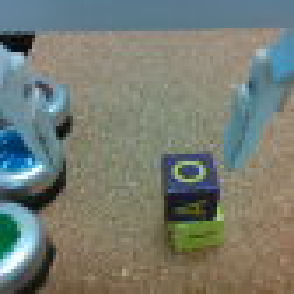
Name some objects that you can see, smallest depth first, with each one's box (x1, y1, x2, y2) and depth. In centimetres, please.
1. silver round button: [0, 203, 46, 294], 24.5 cm
2. green letter block: [168, 206, 224, 252], 26.5 cm
3. silver round button: [0, 126, 63, 200], 28.3 cm
4. silver round button: [35, 77, 70, 130], 35.2 cm

